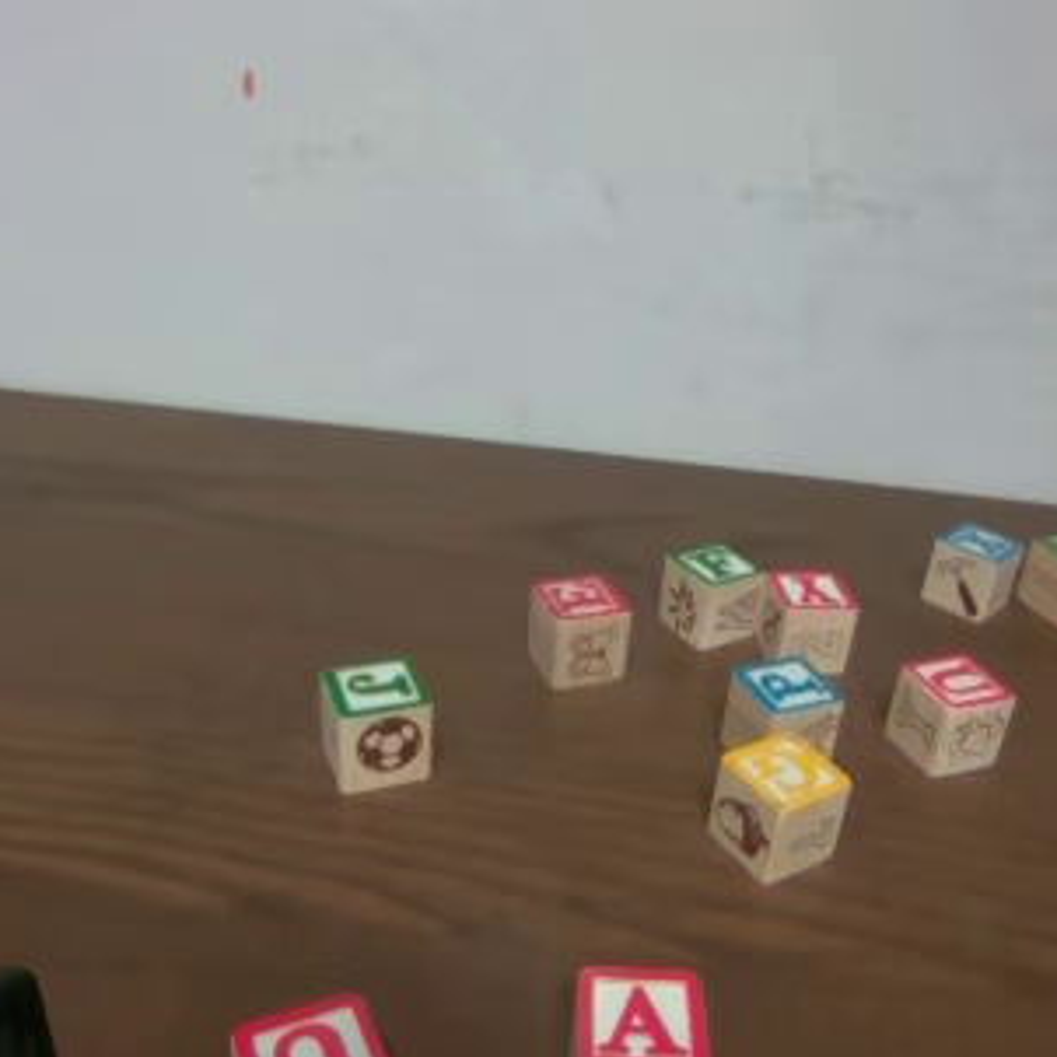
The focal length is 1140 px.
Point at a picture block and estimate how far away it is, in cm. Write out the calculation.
Pixel: (579, 610)
Edge pixels: (581, 579), (581, 684)
Apparent size = 684 - 579 = 105 px
Actual size: about 4.0 cm
Distance from the camera = focal length * actual size / apparent size = 1140 * 4.0 / 105 = 43.4 cm
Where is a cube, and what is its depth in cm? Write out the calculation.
Pixel: (782, 789)
Edge pixels: (727, 753), (831, 857)
Apparent size = sqrt((831 - 727)^2 + (857 - 753)^2) = 147 px
Actual size: about 4.7 cm
Distance from the camera = focal length * actual size / apparent size = 1140 * 4.7 / 147 = 36.4 cm
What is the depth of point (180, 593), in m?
0.463
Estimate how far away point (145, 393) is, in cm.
62.5
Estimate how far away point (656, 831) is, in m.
0.366
